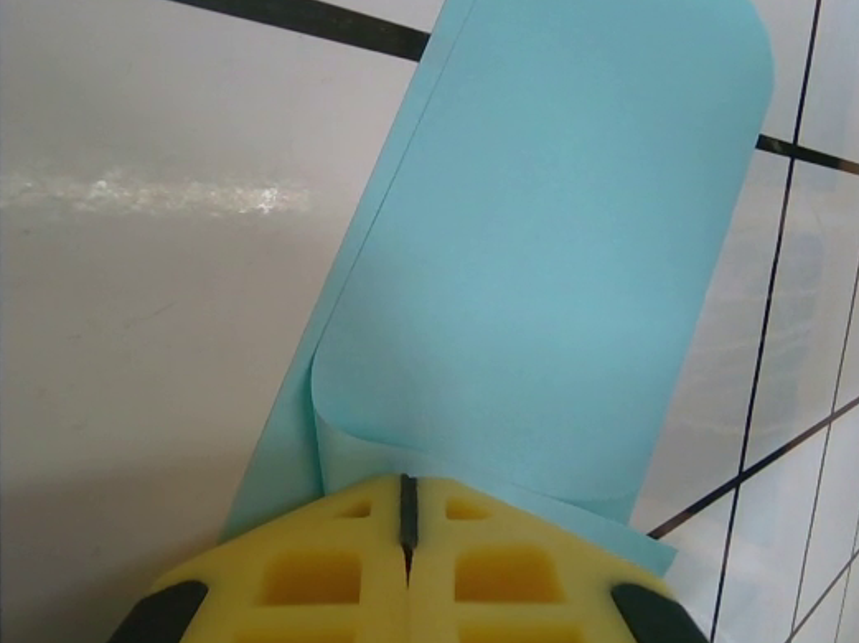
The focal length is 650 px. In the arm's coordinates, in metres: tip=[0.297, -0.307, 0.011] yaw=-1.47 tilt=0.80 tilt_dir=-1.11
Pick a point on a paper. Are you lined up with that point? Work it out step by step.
Paper: at (549, 236)
Going straight down, the gripper lands at: (394, 502)
Error right in the picture: about 0.035 m
Error up in the picture: about 0.036 m
Picture right, in the arm's axes = (cos(yaw), sin(yaw)) = (cos(-1.47), sin(-1.47)) = (0.101, -0.995)
Picture up, in the arm's axes = (-sin(yaw), cos(yaw)) = (0.995, 0.101)
Move = error right * picture right + error up * picture up = 0.035 * (0.101, -0.995) + 0.036 * (0.995, 0.101) = (0.039, -0.031) m
Goal = tip + move = (0.297, -0.307) + (0.039, -0.031) = (0.336, -0.338) m
Length of the move = sqrt(0.039^2 + (-0.031)^2) = 0.050 m
Lined up (within 0.02 m)? 0.050 >= 0.02, so no
